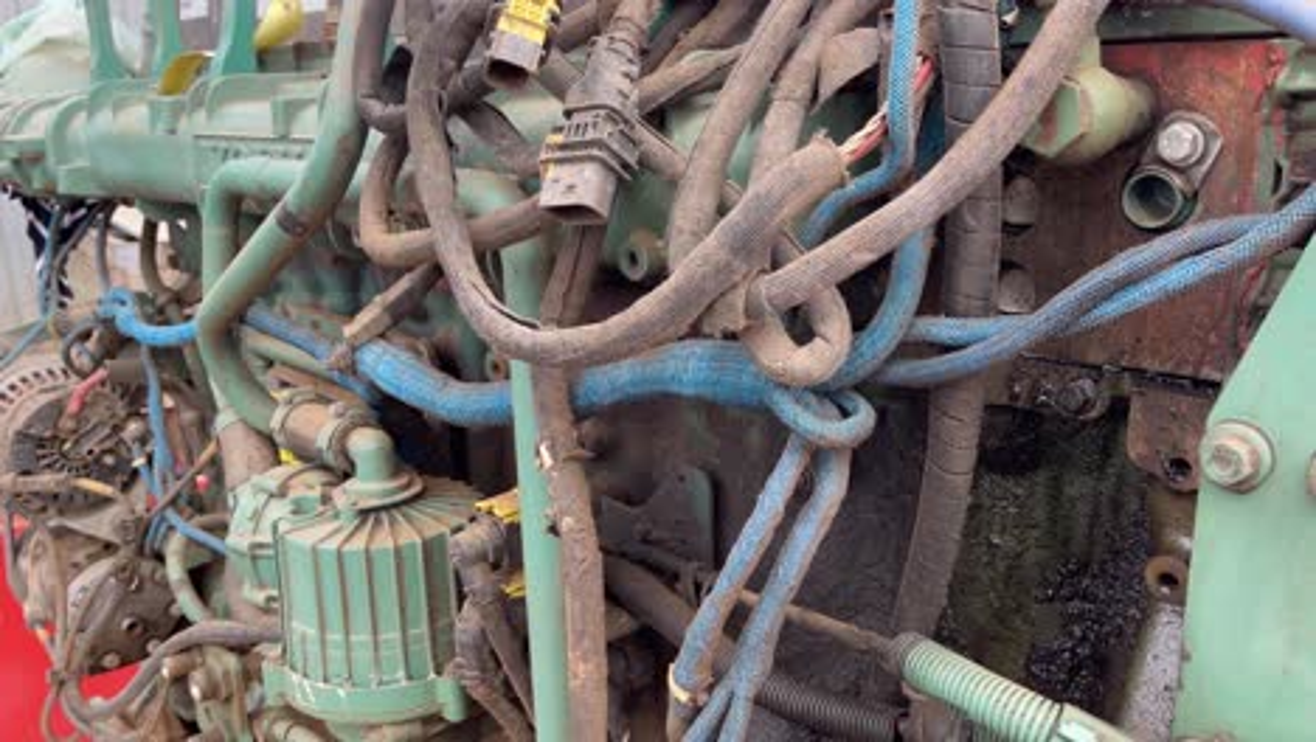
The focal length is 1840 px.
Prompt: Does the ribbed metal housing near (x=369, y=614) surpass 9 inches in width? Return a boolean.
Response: False

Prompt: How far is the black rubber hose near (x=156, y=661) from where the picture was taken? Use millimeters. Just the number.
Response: 1450

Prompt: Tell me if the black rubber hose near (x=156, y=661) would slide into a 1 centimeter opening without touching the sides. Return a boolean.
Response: False

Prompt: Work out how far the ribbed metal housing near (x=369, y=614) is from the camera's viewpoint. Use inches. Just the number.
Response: 47.5

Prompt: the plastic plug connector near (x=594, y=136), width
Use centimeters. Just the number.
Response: 4.1

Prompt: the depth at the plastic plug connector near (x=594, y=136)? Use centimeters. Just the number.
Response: 91.4

